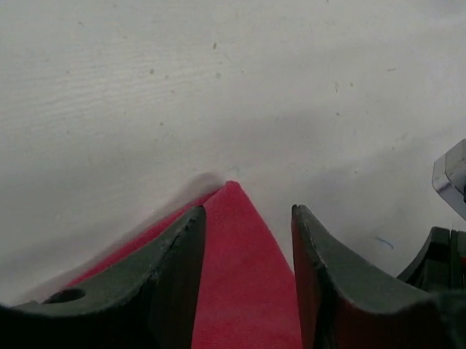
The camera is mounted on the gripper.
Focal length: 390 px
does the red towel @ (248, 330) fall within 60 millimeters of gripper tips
No.
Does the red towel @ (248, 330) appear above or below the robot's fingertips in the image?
Below.
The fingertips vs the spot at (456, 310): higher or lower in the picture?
Higher.
